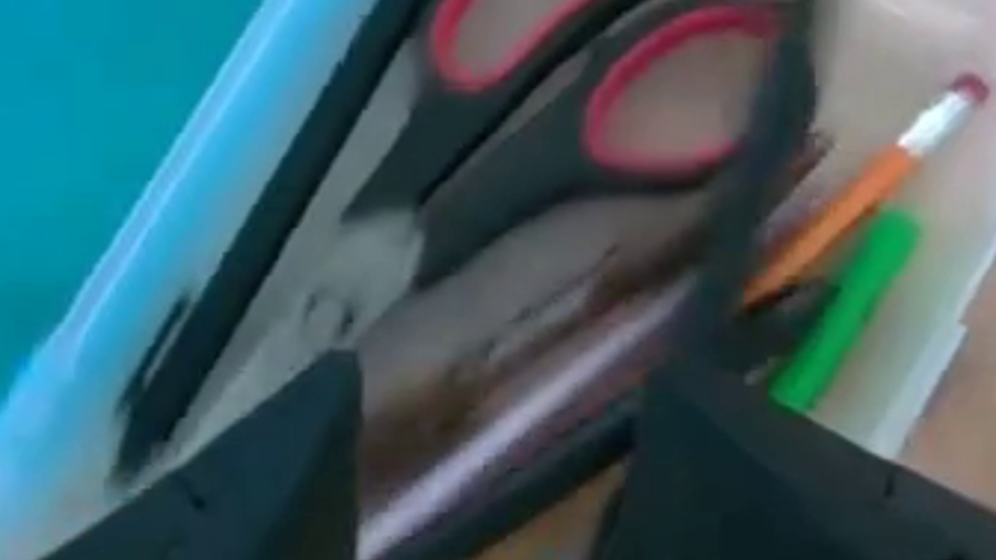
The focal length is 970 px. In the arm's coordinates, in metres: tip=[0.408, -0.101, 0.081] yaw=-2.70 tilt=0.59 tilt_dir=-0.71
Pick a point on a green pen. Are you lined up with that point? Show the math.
Green pen: at (887, 244)
Going straight down, the gripper lands at: (601, 408)
Gap right in the image ≈ 0.054 m
Gap up in the image ≈ 0.031 m
Image right, in the arm's axes = (cos(yaw), sin(yaw)) = (cos(-2.70), sin(-2.70)) = (-0.904, -0.427)
Image up, in the arm's axes = (-sin(yaw), cos(yaw)) = (0.427, -0.904)
Move = gap right × image right + gap up × image up = 0.054 × (-0.904, -0.427) + 0.031 × (0.427, -0.904) = (-0.036, -0.051) m
New position = tip + move = (0.408, -0.101) + (-0.036, -0.051) = (0.372, -0.152) m
Length of the move = √((-0.036)² + (-0.051)²) = 0.062 m
Lined up (within 0.02 m)? 0.062 ≥ 0.02, so no
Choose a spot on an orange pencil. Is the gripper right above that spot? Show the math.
Orange pencil: at (893, 164)
Going straight down, the gripper lands at: (601, 408)
Gap right in the image ≈ 0.056 m
Gap up in the image ≈ 0.046 m
Image right, in the arm's axes = (cos(yaw), sin(yaw)) = (cos(-2.70), sin(-2.70)) = (-0.904, -0.427)
Image up, in the arm's axes = (-sin(yaw), cos(yaw)) = (0.427, -0.904)
Move = gap right × image right + gap up × image up = 0.056 × (-0.904, -0.427) + 0.046 × (0.427, -0.904) = (-0.031, -0.065) m
New position = tip + move = (0.408, -0.101) + (-0.031, -0.065) = (0.377, -0.166) m
Length of the move = √((-0.031)² + (-0.065)²) = 0.072 m
Lined up (within 0.02 m)? 0.072 ≥ 0.02, so no
